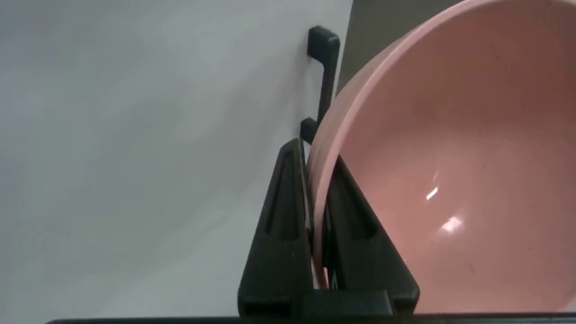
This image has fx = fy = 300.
Question: Who is nearer to the camera, the point at column 170, row 211 or the point at column 216, row 110? Use a full sentence.
Answer: Looking at the point at column 170, row 211 and the point at column 216, row 110, what sits nearer the lens is the point at column 216, row 110.

Question: I need to know which is nearer the camera, the point at column 188, row 111 or the point at column 58, row 127. Use a full sentence.
Answer: Between the point at column 188, row 111 and the point at column 58, row 127, the lens is nearest to the point at column 58, row 127.

Question: I want to know how far the point at column 188, row 111 is from the point at column 517, row 62. No need to be exact. Use a full sentence.
Answer: The segment joining the point at column 188, row 111 and the point at column 517, row 62 has a length of 16 cm.

Question: Find which of the point at column 434, row 139 and the point at column 517, row 62 lies farther from the camera. Use a full sentence.
Answer: Of the point at column 434, row 139 and the point at column 517, row 62, the one with the larger depth is the point at column 434, row 139.

Question: Can you estimate how far the point at column 58, row 127 is from the point at column 170, row 211? No need to be exact. Use a full sentence.
Answer: As the crow flies, the point at column 170, row 211 to the point at column 58, row 127 is 10 cm.

